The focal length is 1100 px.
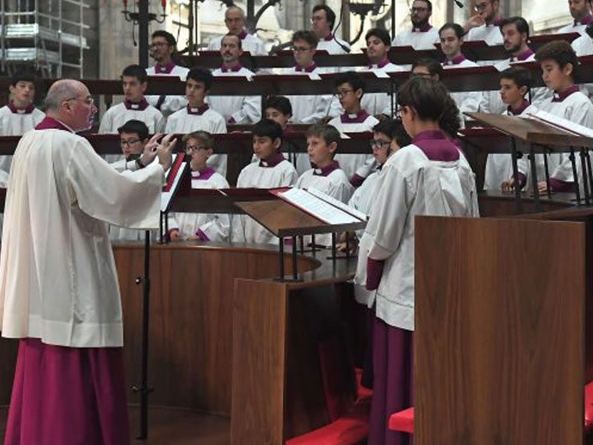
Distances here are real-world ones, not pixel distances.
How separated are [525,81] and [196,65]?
554cm

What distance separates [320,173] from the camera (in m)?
7.64

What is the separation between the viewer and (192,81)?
9799 mm

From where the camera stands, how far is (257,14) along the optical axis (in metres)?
14.3

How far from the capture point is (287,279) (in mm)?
4617

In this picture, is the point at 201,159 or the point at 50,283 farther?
the point at 201,159

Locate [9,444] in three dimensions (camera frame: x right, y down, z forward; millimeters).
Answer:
(-1305, 1008, 4992)

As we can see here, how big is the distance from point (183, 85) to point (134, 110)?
58 centimetres

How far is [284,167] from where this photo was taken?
807 centimetres

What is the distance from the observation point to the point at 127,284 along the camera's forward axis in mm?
6486

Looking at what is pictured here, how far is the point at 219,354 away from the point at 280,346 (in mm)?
1959

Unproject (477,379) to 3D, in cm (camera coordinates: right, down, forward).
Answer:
(55, 48, 336)

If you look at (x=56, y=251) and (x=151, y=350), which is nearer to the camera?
(x=56, y=251)

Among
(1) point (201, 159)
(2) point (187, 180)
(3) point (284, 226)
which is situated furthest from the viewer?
(1) point (201, 159)

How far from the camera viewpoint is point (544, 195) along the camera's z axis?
6.04 m

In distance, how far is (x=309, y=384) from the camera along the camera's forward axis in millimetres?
4766

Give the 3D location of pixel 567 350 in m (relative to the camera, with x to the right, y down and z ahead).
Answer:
(0.79, 0.37, 3.19)

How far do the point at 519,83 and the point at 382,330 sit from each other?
3.63 meters

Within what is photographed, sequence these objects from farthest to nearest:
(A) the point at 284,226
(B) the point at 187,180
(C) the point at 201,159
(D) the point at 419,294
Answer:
(C) the point at 201,159 → (B) the point at 187,180 → (A) the point at 284,226 → (D) the point at 419,294

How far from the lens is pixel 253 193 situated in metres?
6.09

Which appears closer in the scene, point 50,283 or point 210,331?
point 50,283

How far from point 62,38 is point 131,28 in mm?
1227

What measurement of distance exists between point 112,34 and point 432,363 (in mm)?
12791
